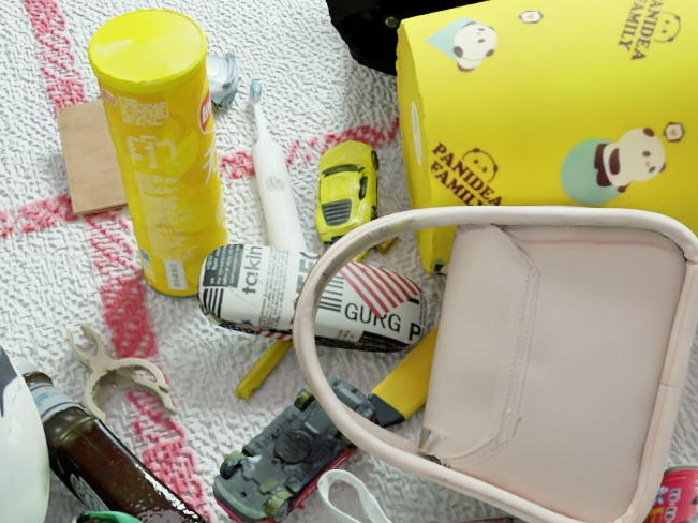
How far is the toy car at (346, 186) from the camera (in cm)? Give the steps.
Edges: (342, 142), (341, 237)
Actual size across the view: about 7.5 cm
Apparent size = sqrt((342 - 341)^2 + (237 - 142)^2) = 95 px
Focal length: about 980 px
Depth = focal length * actual size / apparent size = 980 * 7.5 / 95 = 77.4 cm
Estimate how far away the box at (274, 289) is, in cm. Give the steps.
Edges: (198, 279), (422, 317)
Actual size across the view: about 15.8 cm
Apparent size = sqrt((422 - 198)^2 + (317 - 279)^2) = 227 px
Depth = focal length * actual size / apparent size = 980 * 15.8 / 227 = 68.2 cm
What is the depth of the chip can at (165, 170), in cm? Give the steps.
Edges: (121, 14), (193, 296)
Actual size across the view: about 19.8 cm
Apparent size = sqrt((193 - 121)^2 + (296 - 14)^2) = 291 px
Depth = focal length * actual size / apparent size = 980 * 19.8 / 291 = 66.7 cm
